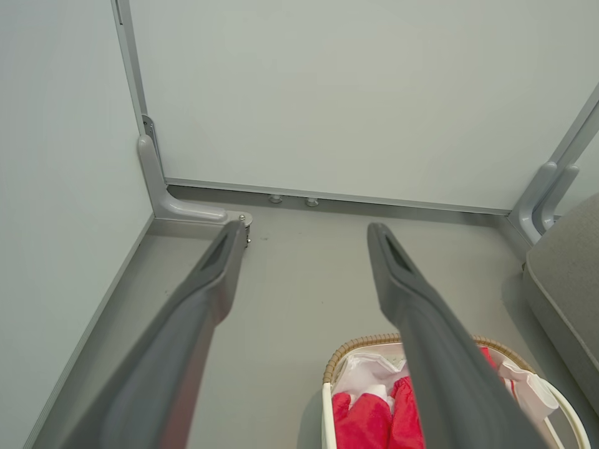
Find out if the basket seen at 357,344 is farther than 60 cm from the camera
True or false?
False.

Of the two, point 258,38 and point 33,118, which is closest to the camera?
Point 33,118, I think.

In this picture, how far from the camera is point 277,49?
I'd estimate 51.9 cm.

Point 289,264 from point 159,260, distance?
Roughly 26.0 cm.

